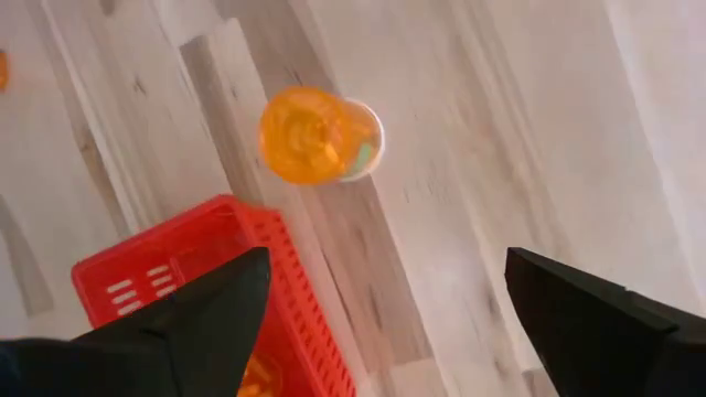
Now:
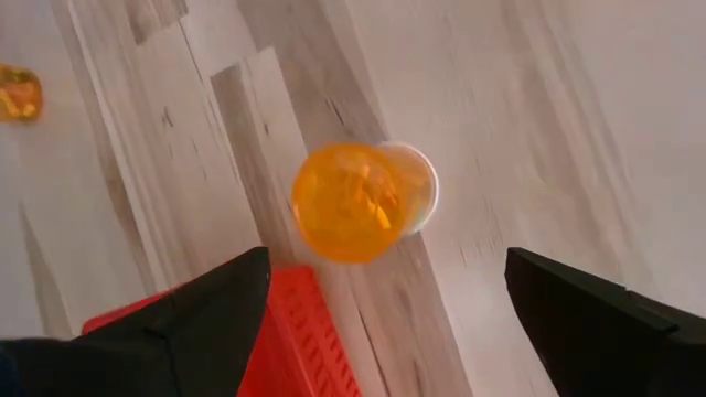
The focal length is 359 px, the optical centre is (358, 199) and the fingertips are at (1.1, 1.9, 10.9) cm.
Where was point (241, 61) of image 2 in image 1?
[208, 31]
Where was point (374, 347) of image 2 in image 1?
[334, 276]
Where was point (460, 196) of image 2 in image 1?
[403, 144]
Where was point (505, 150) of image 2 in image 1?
[438, 104]
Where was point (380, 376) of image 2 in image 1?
[340, 301]
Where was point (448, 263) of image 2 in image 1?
[395, 201]
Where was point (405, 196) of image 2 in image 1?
[357, 143]
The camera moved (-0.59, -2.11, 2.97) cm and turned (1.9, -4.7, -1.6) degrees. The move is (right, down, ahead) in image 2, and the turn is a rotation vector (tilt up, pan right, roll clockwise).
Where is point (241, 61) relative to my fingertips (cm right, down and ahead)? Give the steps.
Match in image 1: (208, 31)
Lens distortion: small
Without the rotation = (208, 31) rotated by (-1.9, 4.7, 1.6) degrees = (248, 46)
Parallax in y = 46 - 61 = -15 px
Pixels from centre = 46 - 199 = -153 px
Depth = (focal length * move down - pixels from centre * move ahead) / parallax = (359 * (-2.11) - (-153) * 2.97) / (-15) = (-757.49 - (-454.41)) / (-15) = -303.08 / (-15) = 20.2 cm
Right of the camera = (x - centre x) * depth / focal length = (241 - 358) * 20.2 / 359 = -6.6 cm
Down from the camera = (y - centre y) * depth / focal length = (61 - 199) * 20.2 / 359 = -7.8 cm
From the fingertips = (right, down, depth) - fingertips = (-6.6, -7.8, 20.2) - (1.1, 1.9, 10.9) = (-7.7, -9.7, 9.3) cm
Is that point where the fingertips would close? no
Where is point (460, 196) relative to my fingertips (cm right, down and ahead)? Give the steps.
Match in image 1: (403, 144)
Lens distortion: small
Without the rotation = (403, 144) rotated by (-1.9, 4.7, 1.6) degrees = (434, 157)
Parallax in y = 157 - 196 = -39 px
Pixels from centre = 157 - 199 = -42 px
Depth = (focal length * move down - pixels from centre * move ahead) / parallax = (359 * (-2.11) - (-42) * 2.97) / (-39) = (-757.49 - (-124.74)) / (-39) = -632.75 / (-39) = 16.2 cm
Right of the camera = (x - centre x) * depth / focal length = (460 - 358) * 16.2 / 359 = 4.6 cm
Down from the camera = (y - centre y) * depth / focal length = (196 - 199) * 16.2 / 359 = -0.1 cm
From the fingertips = (right, down, depth) - fingertips = (4.6, -0.1, 16.2) - (1.1, 1.9, 10.9) = (3.5, -2.0, 5.3) cm
Is that point where the fingertips would close? no
